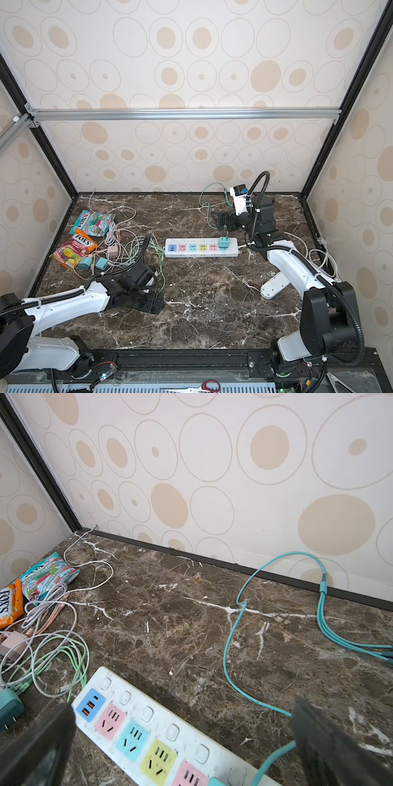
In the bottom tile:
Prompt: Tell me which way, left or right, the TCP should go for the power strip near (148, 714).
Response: left

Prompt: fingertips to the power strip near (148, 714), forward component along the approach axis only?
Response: around 12.9 cm

